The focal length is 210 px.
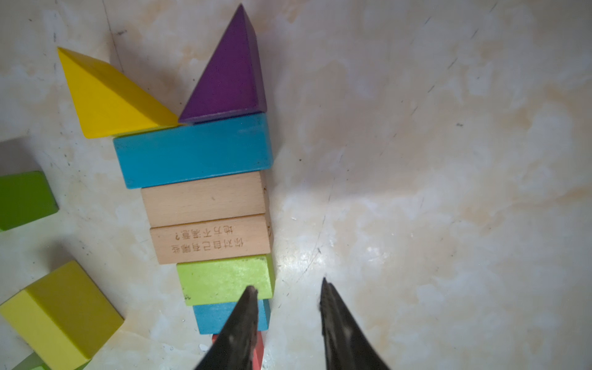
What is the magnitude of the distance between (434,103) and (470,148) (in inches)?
1.35

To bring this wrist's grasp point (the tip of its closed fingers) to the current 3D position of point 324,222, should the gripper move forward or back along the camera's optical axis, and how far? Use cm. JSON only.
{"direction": "forward", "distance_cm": 4.4}

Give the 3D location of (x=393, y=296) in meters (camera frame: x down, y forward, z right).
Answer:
(0.078, 0.147, 0.074)

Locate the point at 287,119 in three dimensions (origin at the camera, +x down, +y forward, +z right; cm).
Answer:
(-3.4, 12.7, -0.1)

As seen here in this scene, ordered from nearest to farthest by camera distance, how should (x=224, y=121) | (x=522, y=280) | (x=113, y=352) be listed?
1. (x=224, y=121)
2. (x=522, y=280)
3. (x=113, y=352)

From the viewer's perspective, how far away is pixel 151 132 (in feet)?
0.389

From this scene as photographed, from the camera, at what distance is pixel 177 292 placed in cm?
15.8

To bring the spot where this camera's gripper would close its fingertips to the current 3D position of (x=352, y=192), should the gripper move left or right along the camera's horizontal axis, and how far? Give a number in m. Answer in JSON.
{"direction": "right", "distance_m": 0.040}

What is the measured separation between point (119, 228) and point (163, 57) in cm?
11.5

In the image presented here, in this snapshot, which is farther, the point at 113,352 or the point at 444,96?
the point at 113,352

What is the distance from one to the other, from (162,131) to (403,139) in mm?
142

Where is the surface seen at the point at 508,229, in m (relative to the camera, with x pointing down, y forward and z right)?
(0.030, 0.133, 0.140)

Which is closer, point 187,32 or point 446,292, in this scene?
point 187,32

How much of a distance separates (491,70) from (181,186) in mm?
188

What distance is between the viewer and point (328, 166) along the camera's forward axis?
13.2 cm

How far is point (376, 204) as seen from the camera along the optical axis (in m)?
0.135

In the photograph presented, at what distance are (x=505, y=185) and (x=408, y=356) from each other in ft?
0.434

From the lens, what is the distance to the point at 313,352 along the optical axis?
16.1 cm

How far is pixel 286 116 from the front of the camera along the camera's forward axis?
0.127 metres

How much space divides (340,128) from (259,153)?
5.2cm

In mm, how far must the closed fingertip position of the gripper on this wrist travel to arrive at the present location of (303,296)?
64

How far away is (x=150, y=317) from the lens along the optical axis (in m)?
0.164

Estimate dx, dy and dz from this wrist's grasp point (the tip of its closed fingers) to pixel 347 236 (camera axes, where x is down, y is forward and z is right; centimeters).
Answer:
(-1.4, 4.5, 3.9)

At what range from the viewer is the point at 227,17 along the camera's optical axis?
0.118m

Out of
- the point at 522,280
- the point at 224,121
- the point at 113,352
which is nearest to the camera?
the point at 224,121

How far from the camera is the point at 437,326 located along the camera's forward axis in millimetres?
150

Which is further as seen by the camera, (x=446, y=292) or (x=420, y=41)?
(x=446, y=292)
